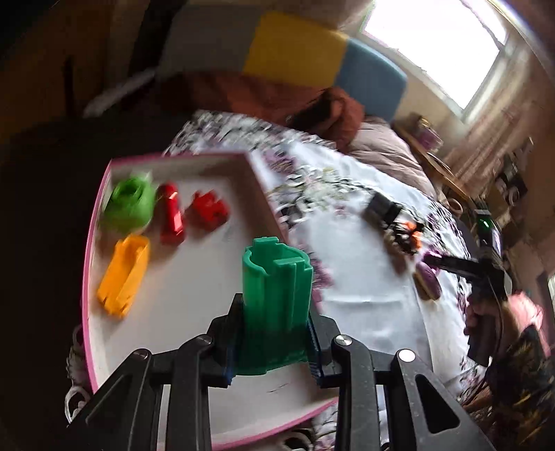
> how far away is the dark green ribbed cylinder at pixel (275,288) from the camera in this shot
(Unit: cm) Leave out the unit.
7.5
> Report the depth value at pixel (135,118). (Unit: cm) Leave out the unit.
31.1
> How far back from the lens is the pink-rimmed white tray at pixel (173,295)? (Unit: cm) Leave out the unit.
15.9
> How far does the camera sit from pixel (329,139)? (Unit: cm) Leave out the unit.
59.4
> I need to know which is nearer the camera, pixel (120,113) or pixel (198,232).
pixel (198,232)
